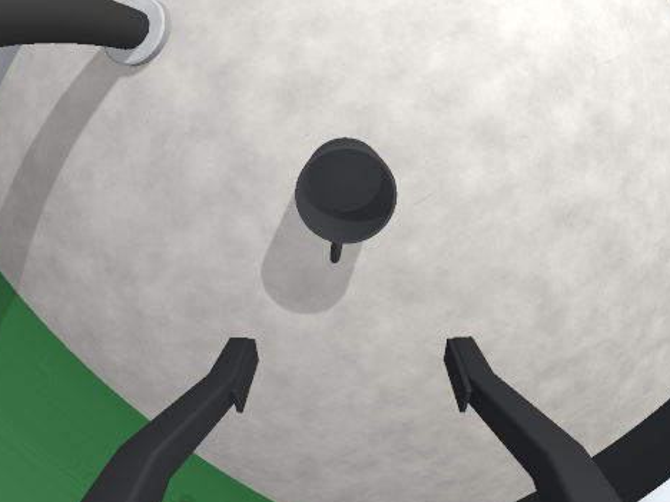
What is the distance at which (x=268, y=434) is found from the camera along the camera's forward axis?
580 millimetres

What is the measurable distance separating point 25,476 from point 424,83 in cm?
75.3

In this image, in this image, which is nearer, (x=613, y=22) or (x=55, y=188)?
(x=613, y=22)

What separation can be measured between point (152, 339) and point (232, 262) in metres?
0.204

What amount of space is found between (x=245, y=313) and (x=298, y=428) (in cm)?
24.2

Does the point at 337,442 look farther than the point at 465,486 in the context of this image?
No

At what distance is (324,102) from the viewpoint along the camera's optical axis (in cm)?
38.4

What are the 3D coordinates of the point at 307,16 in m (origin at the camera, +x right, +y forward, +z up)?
(-0.033, 0.347, 0.263)

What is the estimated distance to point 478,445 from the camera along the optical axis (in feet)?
1.943

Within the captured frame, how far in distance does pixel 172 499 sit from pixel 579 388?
30.86 inches

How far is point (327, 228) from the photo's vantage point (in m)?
0.355

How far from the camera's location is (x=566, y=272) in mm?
454

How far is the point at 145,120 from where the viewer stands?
15.33 inches

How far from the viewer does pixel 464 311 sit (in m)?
0.479

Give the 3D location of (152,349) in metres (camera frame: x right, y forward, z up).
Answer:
(-0.295, 0.516, -0.155)

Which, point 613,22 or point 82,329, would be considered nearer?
point 613,22

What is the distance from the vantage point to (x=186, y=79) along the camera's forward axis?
0.372m
